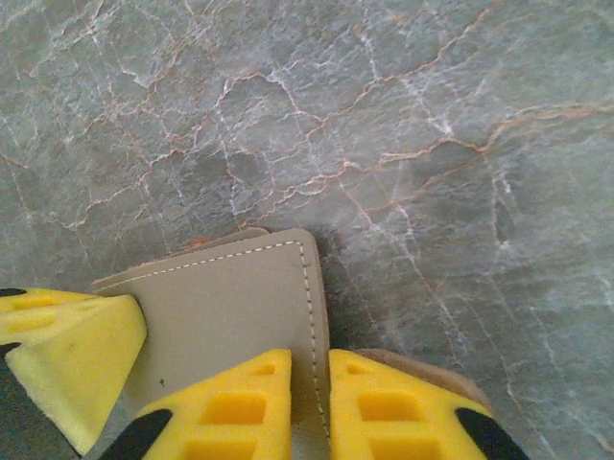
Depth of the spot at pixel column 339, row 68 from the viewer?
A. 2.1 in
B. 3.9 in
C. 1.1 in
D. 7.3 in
B. 3.9 in

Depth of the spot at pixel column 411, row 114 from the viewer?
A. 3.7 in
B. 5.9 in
A. 3.7 in

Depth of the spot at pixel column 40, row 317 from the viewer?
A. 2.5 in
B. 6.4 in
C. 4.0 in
C. 4.0 in

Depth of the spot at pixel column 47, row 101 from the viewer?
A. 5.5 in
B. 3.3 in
A. 5.5 in

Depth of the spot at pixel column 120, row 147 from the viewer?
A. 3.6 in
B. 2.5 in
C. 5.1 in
C. 5.1 in

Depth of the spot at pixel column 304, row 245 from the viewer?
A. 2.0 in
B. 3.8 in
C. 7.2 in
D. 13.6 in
B. 3.8 in

